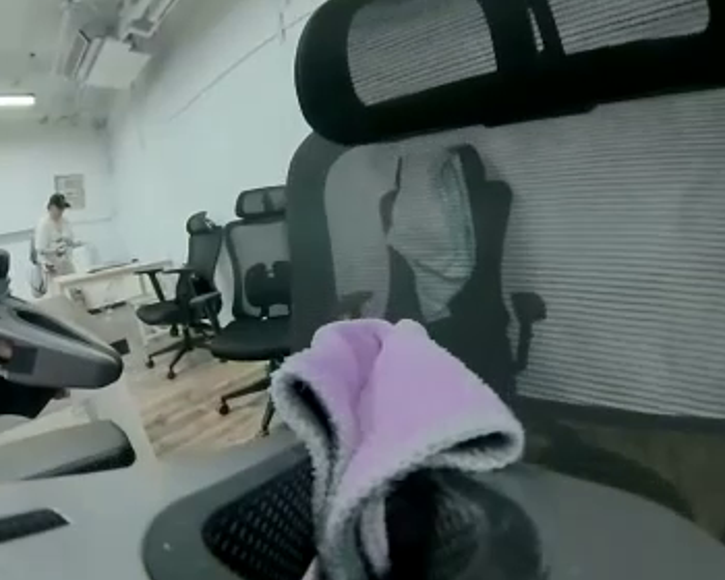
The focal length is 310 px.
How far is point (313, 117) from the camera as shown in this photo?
0.880 ft

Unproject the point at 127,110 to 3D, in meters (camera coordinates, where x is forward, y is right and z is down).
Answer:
(2.994, -2.910, -2.190)

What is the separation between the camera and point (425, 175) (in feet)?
0.837

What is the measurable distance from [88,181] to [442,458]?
5.563 m

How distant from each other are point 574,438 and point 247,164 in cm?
215.9

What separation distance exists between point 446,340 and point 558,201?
128mm

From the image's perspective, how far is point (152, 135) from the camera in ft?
8.741

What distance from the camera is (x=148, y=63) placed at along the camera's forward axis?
2.524m

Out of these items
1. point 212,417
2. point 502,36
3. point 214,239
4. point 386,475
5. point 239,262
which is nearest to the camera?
point 386,475

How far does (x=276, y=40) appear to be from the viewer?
156.1 cm

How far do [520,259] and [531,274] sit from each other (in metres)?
0.012

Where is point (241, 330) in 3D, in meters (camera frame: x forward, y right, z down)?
(1.453, -0.583, 0.197)

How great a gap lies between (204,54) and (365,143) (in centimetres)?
272.4

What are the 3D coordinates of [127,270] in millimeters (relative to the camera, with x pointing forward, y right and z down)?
(2272, -1973, -151)

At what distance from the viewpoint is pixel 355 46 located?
0.767ft

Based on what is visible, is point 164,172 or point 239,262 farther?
point 164,172

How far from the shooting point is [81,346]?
0.167m

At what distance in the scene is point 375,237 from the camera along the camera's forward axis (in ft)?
0.940

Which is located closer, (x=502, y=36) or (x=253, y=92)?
(x=502, y=36)

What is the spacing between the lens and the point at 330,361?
0.317 ft

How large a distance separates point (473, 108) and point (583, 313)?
17.1 centimetres

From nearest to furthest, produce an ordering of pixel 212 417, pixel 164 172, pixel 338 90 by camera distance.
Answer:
pixel 338 90 < pixel 212 417 < pixel 164 172

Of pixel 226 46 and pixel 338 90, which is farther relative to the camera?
pixel 226 46
